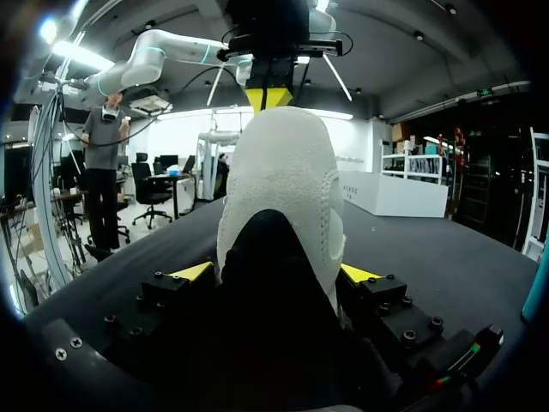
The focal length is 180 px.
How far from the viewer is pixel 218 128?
1817 mm

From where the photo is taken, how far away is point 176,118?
4478 mm

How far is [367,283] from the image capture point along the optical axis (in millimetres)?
71

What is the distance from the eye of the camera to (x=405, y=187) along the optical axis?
37.5 centimetres

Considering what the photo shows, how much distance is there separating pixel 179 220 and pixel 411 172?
413.8cm

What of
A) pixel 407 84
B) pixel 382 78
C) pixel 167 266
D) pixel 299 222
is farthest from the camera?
pixel 382 78

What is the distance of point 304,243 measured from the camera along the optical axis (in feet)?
0.255

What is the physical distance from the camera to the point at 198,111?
448.0 centimetres

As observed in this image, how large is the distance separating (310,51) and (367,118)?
5350mm

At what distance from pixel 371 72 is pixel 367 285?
4.533 meters

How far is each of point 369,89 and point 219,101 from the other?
418.5 cm

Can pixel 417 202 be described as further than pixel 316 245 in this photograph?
Yes

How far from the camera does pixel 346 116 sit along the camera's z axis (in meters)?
4.362

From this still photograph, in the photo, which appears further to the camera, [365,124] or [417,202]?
[365,124]

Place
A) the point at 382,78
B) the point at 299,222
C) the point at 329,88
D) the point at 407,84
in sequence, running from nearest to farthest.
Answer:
the point at 299,222 → the point at 407,84 → the point at 382,78 → the point at 329,88

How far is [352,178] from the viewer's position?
0.551 metres

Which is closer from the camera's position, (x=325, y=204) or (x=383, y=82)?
(x=325, y=204)

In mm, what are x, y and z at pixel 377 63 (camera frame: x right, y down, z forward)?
(2035, -2811, 2413)

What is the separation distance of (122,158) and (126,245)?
10.661ft

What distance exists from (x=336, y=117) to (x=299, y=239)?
5.236 meters

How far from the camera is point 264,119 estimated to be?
3.48 inches

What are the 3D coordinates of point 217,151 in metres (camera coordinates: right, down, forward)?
(-0.705, -0.617, 2.055)

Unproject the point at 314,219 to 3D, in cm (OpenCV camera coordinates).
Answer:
(1.7, 0.7, 7.9)
